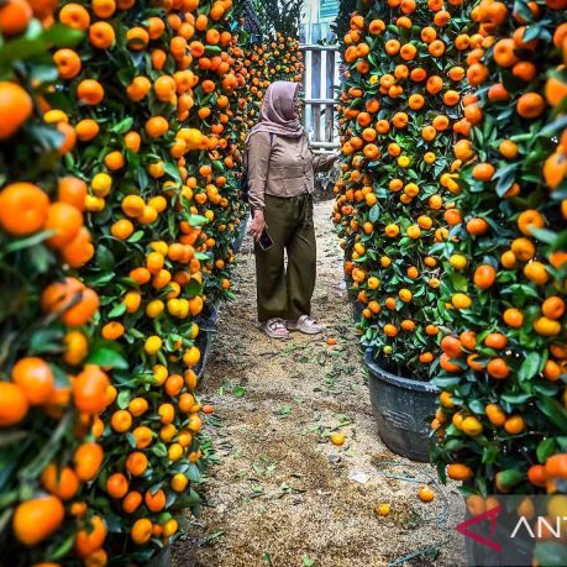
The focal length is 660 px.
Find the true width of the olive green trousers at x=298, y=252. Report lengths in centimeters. Roughly 35.6 cm.
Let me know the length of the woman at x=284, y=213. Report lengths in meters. I make the woman at x=284, y=213 about 1.459 m.
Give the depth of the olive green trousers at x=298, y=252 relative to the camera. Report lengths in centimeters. It's roughly 391.2 cm from the lens.
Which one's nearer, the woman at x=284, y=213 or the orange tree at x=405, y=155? Pretty sure it's the orange tree.
